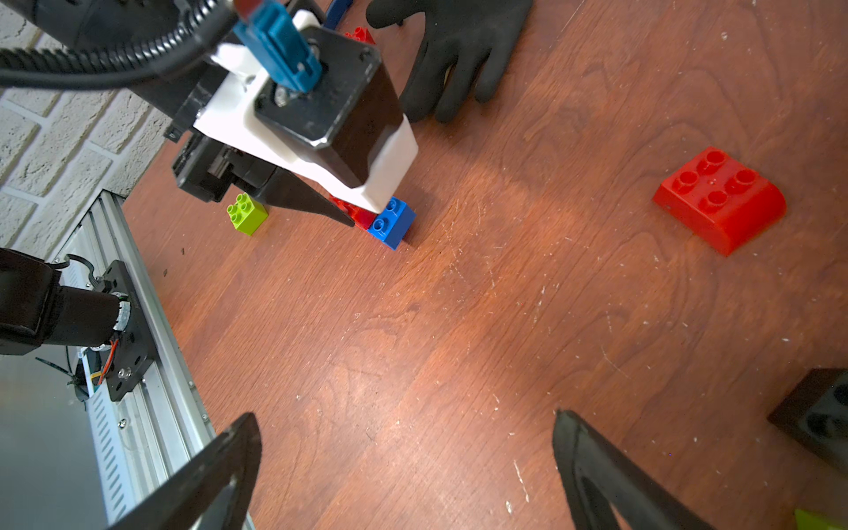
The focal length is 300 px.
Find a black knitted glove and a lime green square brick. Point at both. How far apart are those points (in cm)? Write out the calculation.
Black knitted glove: at (459, 55), depth ≈ 26.2 cm
Lime green square brick: at (246, 213), depth ≈ 32.3 cm
Offset across the image ≈ 25.1 cm
Depth offset = 32.3 - 26.2 = 6.1 cm
Distance = √(offset across the image² + depth offset²) = √(25.1² + 6.1²) = 25.8 cm
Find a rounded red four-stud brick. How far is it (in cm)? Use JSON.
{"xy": [721, 199], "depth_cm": 15.7}
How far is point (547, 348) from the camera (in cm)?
18.6
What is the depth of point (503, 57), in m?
0.246
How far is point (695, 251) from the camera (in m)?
0.170
